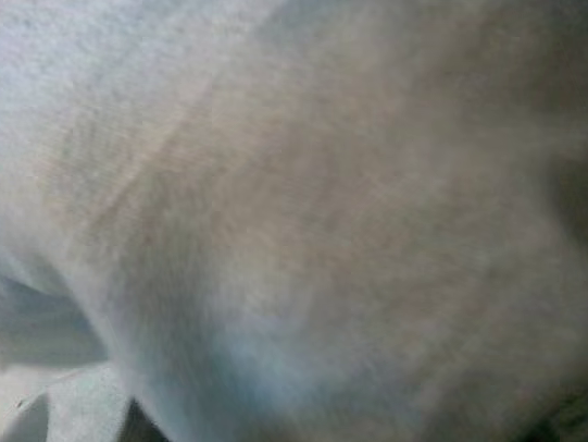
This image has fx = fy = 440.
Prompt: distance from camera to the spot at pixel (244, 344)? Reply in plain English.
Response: Looks like 58mm.

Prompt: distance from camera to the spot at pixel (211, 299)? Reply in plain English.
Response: I'd say 58mm.

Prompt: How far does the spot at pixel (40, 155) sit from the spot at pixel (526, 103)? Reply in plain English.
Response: About 75mm.

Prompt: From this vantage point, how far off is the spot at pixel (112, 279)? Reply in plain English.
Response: That's 57mm.

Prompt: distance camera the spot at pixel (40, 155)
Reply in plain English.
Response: I'd say 59mm.

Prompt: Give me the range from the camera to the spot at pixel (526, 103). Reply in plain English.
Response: Somewhere near 74mm.

